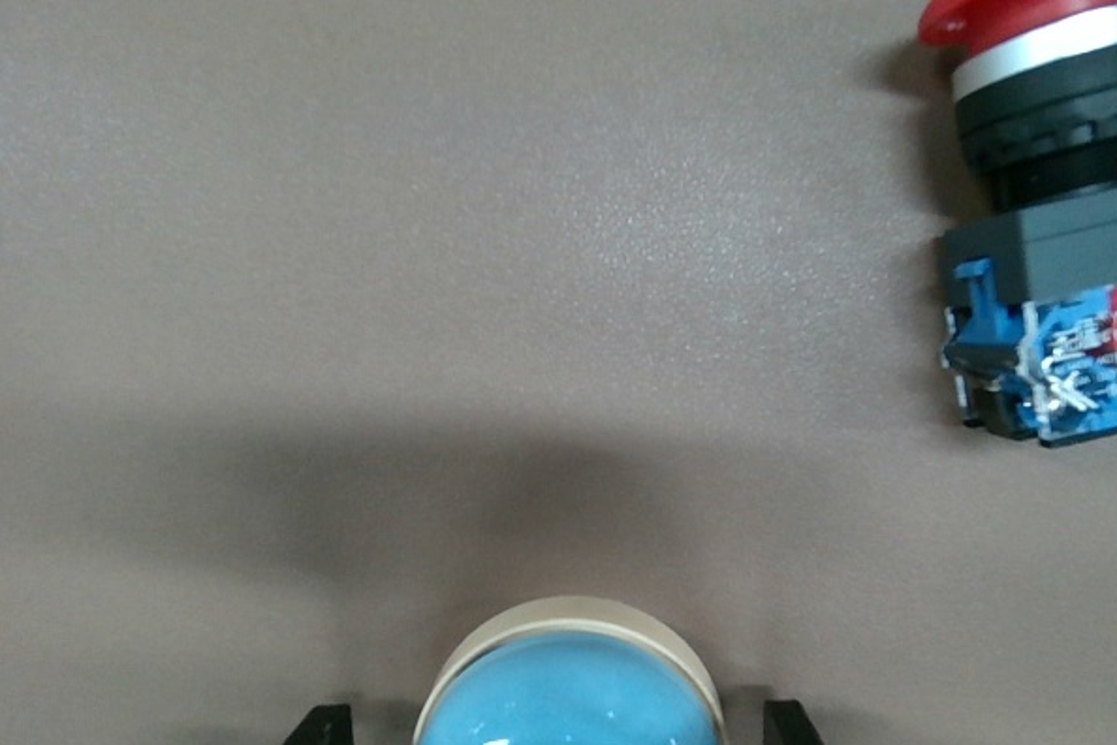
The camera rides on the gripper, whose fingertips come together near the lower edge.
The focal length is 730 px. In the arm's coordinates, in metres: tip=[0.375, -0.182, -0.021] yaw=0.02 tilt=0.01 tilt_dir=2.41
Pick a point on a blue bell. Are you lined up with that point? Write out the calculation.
Blue bell: at (570, 742)
Going straight down, the gripper lands at: (557, 719)
Gap right in the image: about 0.005 m
Gap up in the image: about 0.017 m (as if seen from straight overhead; perspective puts the point's pixel below the landing spot)
Image right, in the arm's axes = (cos(yaw), sin(yaw)) = (cos(0.02), sin(0.02)) = (1.000, 0.020)
Image up, in the arm's axes = (-sin(yaw), cos(yaw)) = (-0.020, 1.000)
Move = gap right * image right + gap up * image up = 0.005 * (1.000, 0.020) + 0.017 * (-0.020, 1.000) = (0.005, 0.017) m
Target = tip + move = (0.375, -0.182) + (0.005, 0.017) = (0.380, -0.165) m
Length of the move = sqrt(0.005^2 + 0.017^2) = 0.018 m
Lined up (within 0.02 m)? 0.018 < 0.02, so yes
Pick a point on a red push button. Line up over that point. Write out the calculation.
Red push button: at (1072, 243)
Going straight down, the gripper lands at: (557, 719)
Gap right in the image: about 0.086 m
Gap up in the image: about 0.096 m
Image right, in the arm's axes = (cos(yaw), sin(yaw)) = (cos(0.02), sin(0.02)) = (1.000, 0.020)
Image up, in the arm's axes = (-sin(yaw), cos(yaw)) = (-0.020, 1.000)
Move = gap right * image right + gap up * image up = 0.086 * (1.000, 0.020) + 0.096 * (-0.020, 1.000) = (0.084, 0.098) m
Target = tip + move = (0.375, -0.182) + (0.084, 0.098) = (0.459, -0.084) m
Length of the move = sqrt(0.084^2 + 0.098^2) = 0.129 m
Lined up before moving (within 0.02 m)? 0.129 >= 0.02, so no
